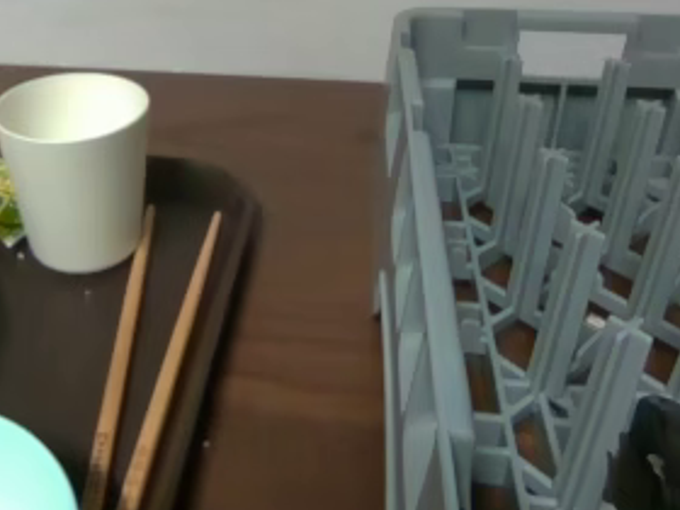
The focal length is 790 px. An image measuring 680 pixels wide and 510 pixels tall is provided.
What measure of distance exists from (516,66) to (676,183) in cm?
14.9

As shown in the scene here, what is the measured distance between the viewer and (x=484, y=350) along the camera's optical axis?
1.142 feet

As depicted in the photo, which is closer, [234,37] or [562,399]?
[562,399]

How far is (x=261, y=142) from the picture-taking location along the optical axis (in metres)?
0.521

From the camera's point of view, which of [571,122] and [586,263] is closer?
[586,263]

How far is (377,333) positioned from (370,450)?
0.069 meters

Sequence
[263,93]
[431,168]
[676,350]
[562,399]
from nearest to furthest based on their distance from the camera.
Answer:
[431,168] < [562,399] < [676,350] < [263,93]

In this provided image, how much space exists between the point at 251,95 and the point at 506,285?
0.869ft

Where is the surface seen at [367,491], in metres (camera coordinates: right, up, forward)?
(0.009, -0.086, 0.301)

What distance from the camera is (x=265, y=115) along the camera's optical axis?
0.558 metres

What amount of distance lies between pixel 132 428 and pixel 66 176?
11.7 centimetres

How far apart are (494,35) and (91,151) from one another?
24.4cm

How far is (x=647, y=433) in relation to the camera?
0.098 metres

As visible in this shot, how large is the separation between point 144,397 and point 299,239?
0.142 metres

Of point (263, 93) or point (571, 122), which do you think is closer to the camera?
point (571, 122)

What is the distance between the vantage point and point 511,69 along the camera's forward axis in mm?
464

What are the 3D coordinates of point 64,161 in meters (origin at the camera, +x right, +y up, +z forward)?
(-0.123, 0.041, 0.336)

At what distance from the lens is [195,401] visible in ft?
1.057

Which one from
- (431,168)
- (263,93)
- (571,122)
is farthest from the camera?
(263,93)

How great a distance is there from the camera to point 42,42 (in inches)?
23.86

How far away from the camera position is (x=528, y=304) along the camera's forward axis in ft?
1.219

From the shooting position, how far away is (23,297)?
0.368 m

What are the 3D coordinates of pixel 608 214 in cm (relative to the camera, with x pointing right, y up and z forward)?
(13.8, 2.2, 43.9)
